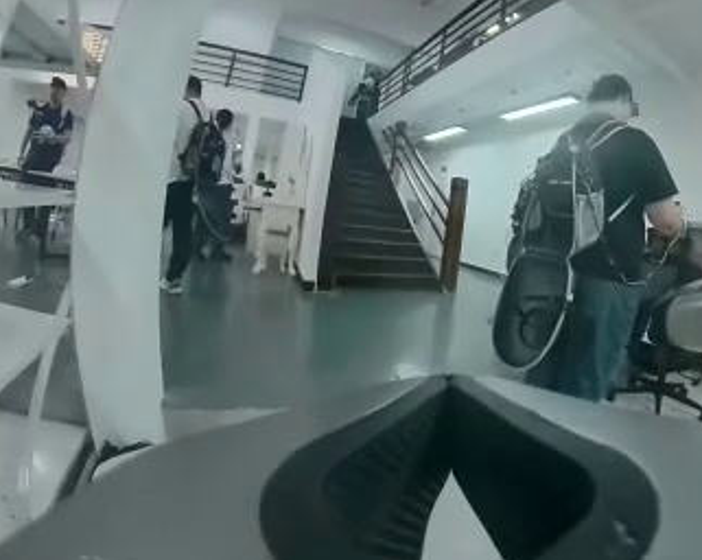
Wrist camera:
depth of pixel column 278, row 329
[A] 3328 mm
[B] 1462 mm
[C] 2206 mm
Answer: C
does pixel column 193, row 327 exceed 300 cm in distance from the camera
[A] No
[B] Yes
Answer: A
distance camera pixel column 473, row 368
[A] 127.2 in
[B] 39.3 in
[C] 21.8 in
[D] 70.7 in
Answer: D
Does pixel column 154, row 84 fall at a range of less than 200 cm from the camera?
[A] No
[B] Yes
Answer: B
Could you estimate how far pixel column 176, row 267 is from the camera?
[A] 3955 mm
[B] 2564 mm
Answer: B
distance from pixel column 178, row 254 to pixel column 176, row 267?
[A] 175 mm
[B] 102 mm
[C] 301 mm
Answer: B
